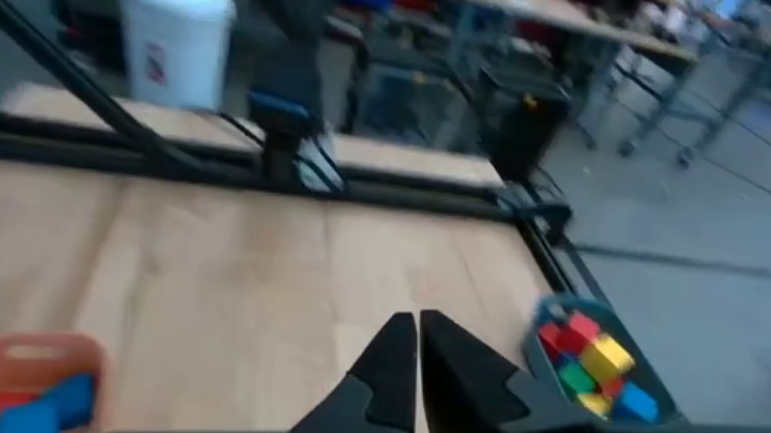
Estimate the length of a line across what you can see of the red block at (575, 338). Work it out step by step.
True size: about 4.2 cm
Opposite edges: (567, 353), (588, 319)
Size in the image = sqrt((588 - 567)^2 + (353 - 319)^2) = 40 px
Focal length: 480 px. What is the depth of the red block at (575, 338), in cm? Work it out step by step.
Depth = focal length * true size / size in the image = 480 * 4.2 / 40 = 50.4 cm
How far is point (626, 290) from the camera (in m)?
2.22
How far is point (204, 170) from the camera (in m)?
0.58
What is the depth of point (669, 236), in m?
2.74
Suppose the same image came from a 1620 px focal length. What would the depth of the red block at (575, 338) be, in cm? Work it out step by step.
Depth = focal length * true size / size in the image = 1620 * 4.2 / 40 = 170.1 cm
